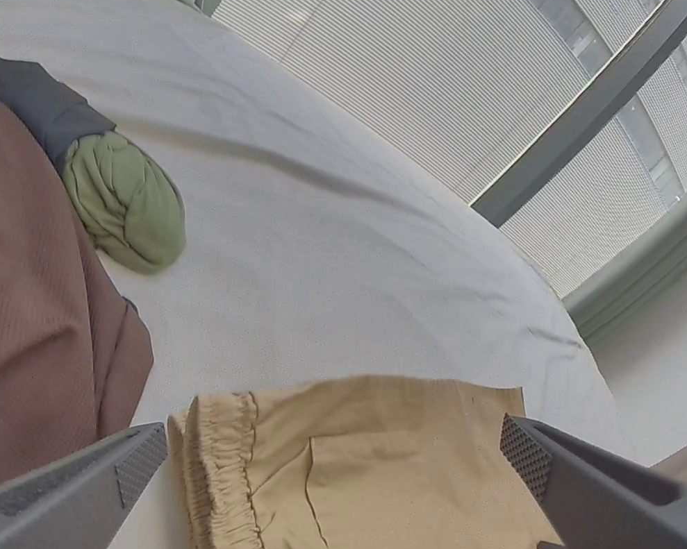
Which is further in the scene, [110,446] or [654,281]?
[654,281]

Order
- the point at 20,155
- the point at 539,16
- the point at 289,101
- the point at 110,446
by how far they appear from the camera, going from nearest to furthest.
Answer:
the point at 110,446 → the point at 20,155 → the point at 289,101 → the point at 539,16

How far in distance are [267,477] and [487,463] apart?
285mm

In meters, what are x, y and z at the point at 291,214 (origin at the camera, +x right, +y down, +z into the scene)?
(-0.066, -0.077, 0.450)

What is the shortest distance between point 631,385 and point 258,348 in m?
2.08

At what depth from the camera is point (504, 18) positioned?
1.01 metres

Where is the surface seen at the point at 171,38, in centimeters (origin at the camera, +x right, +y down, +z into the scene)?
(-33.9, -46.4, 57.5)

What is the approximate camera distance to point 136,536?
0.15m

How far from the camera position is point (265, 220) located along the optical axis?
40.5 centimetres

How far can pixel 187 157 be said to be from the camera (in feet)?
1.25

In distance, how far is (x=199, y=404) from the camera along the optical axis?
168mm

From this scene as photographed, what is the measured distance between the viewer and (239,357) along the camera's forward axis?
0.897 ft

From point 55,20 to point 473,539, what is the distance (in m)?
0.84

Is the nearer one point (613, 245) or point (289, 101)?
point (289, 101)

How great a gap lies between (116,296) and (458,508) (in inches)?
13.69

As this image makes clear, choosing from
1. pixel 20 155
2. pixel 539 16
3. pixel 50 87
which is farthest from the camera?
pixel 539 16

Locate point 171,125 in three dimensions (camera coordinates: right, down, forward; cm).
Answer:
(-21.1, -18.0, 38.9)

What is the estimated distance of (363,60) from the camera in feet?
3.57

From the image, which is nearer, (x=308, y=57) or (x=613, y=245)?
(x=308, y=57)

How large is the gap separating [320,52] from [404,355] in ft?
3.47

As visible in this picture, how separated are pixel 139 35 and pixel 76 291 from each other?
1.893 ft

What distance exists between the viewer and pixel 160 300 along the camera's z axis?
0.843ft

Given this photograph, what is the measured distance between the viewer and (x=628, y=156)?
1.26m
